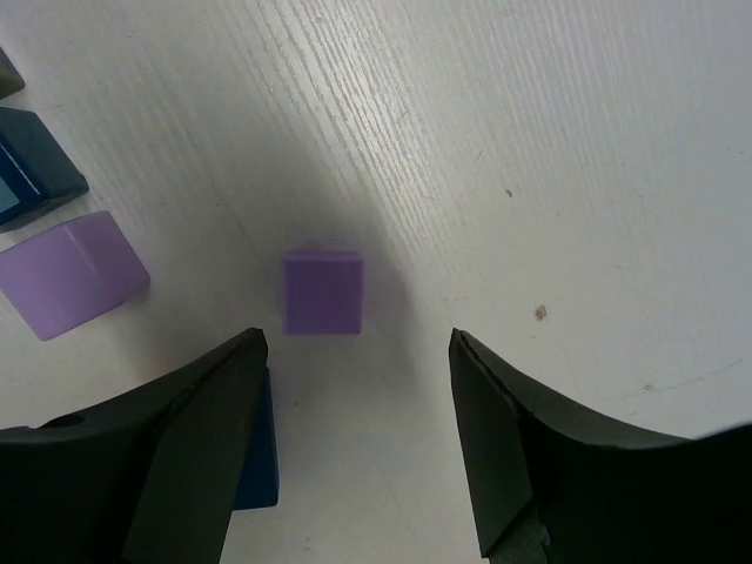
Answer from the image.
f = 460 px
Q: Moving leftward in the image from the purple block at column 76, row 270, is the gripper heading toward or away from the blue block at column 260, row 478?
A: away from
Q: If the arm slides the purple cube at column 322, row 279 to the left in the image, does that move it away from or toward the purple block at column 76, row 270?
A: toward
